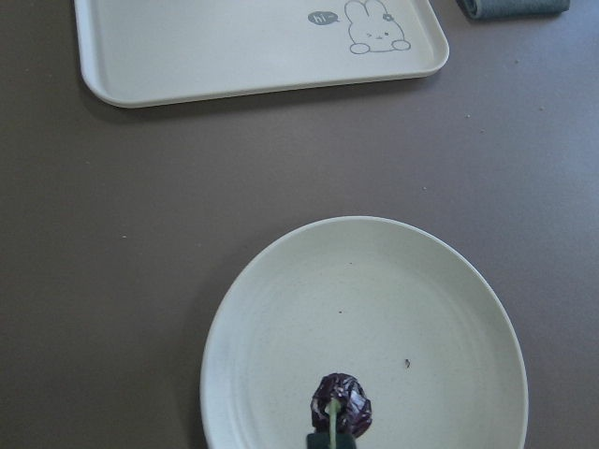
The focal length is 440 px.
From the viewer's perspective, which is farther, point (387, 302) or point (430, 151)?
point (430, 151)

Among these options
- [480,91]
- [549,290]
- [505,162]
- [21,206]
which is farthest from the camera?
[480,91]

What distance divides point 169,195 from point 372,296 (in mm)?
160

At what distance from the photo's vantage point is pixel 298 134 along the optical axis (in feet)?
1.140

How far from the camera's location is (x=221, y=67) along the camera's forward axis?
0.355 m

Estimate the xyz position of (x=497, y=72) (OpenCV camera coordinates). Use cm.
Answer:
(18.7, -14.7, 41.2)

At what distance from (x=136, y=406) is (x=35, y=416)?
5.5 centimetres

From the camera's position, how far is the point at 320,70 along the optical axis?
372 mm

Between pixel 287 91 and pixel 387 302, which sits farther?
pixel 287 91

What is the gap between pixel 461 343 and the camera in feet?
0.985

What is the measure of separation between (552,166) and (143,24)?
0.369 metres

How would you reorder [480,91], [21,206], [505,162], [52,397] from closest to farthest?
[52,397]
[21,206]
[505,162]
[480,91]

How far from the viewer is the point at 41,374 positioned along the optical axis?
0.255 metres

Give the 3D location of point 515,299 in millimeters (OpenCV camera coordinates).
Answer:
(162, 55, 328)

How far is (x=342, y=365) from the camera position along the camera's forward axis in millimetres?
286

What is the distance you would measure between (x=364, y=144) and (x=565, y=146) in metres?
0.192

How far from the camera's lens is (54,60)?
333mm

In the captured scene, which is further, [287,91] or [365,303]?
[287,91]

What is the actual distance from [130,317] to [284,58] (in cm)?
24.1

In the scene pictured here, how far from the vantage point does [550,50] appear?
43.7 cm

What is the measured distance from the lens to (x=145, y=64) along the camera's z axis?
34.4 centimetres

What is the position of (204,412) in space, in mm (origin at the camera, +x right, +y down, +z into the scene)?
(-53, 104, 244)

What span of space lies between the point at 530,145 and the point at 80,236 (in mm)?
372
